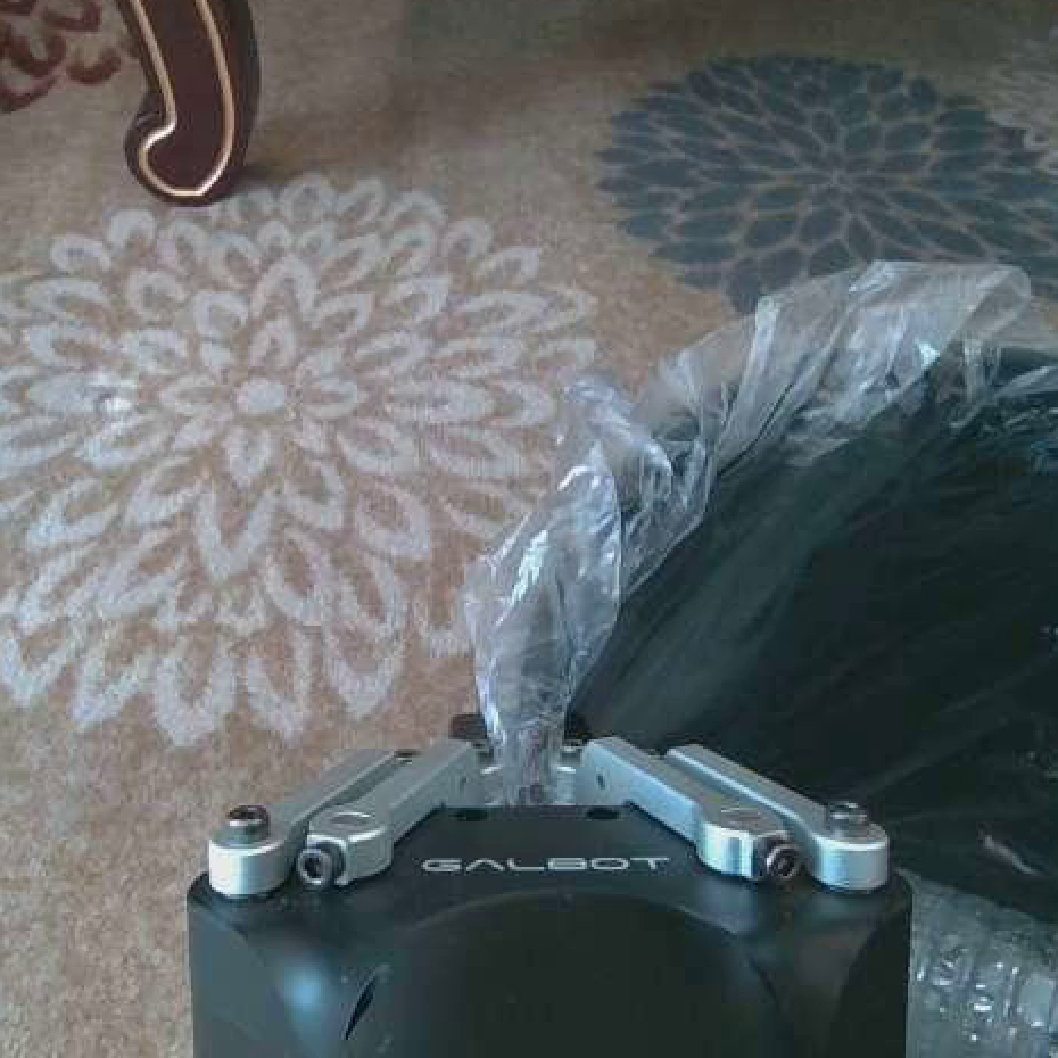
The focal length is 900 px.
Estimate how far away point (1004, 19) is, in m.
0.84
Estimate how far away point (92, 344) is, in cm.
56.8
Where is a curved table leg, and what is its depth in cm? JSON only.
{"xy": [185, 12], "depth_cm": 54.4}
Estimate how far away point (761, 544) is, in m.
0.20
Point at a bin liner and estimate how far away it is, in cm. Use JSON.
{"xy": [872, 551], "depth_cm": 20.8}
